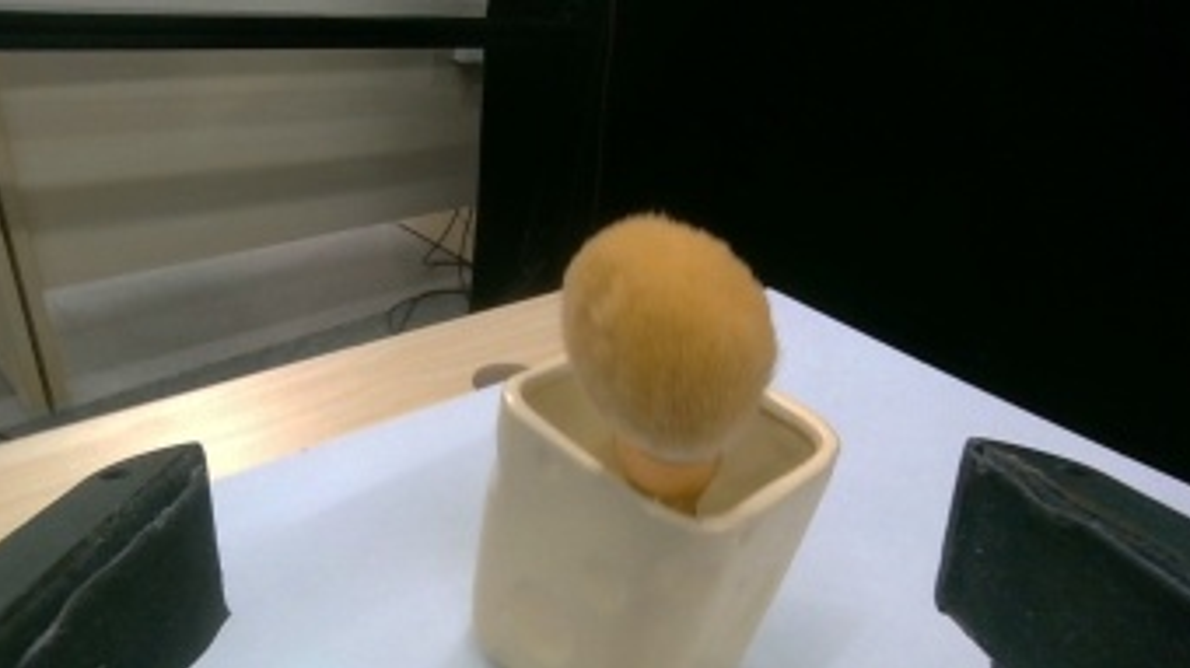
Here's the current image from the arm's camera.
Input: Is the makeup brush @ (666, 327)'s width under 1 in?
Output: no
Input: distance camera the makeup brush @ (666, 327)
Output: 13.3 cm
